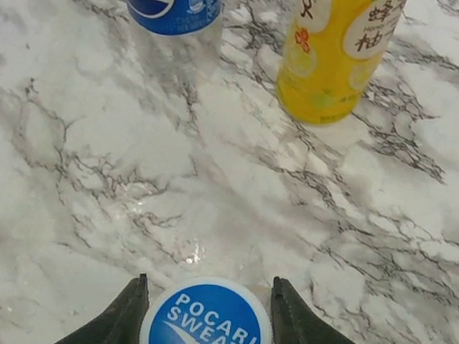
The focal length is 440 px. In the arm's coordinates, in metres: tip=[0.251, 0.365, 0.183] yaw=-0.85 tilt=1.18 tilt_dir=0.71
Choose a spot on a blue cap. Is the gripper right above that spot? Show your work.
Blue cap: at (204, 334)
Spot straight below the gripper: (222, 335)
Gap right in the image ≈ -0.002 m
Gap up in the image ≈ -0.019 m
Image right, in the arm's axes = (cos(yaw), sin(yaw)) = (cos(-0.85), sin(-0.85)) = (0.660, -0.751)
Image up, in the arm's axes = (-sin(yaw), cos(yaw)) = (0.751, 0.660)
Move = gap right × image right + gap up × image up = -0.002 × (0.660, -0.751) + (-0.019) × (0.751, 0.660) = (-0.016, -0.011) m
Goal = tip + move = (0.251, 0.365) + (-0.016, -0.011) = (0.235, 0.354) m
Length of the move = √((-0.016)² + (-0.011)²) = 0.019 m
Lined up (within 0.02 m)? 0.019 < 0.02, so yes
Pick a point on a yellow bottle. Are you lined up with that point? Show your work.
Yellow bottle: at (348, 10)
Spot straight below the gripper: (222, 335)
Gap right in the image ≈ 0.070 m
Gap up in the image ≈ 0.160 m
Image right, in the arm's axes = (cos(yaw), sin(yaw)) = (cos(-0.85), sin(-0.85)) = (0.660, -0.751)
Image up, in the arm's axes = (-sin(yaw), cos(yaw)) = (0.751, 0.660)
Move = gap right × image right + gap up × image up = 0.070 × (0.660, -0.751) + 0.160 × (0.751, 0.660) = (0.166, 0.053) m
Goal = tip + move = (0.251, 0.365) + (0.166, 0.053) = (0.417, 0.418) m
Length of the move = √(0.166² + 0.053²) = 0.174 m
Lined up (within 0.02 m)? 0.174 ≥ 0.02, so no
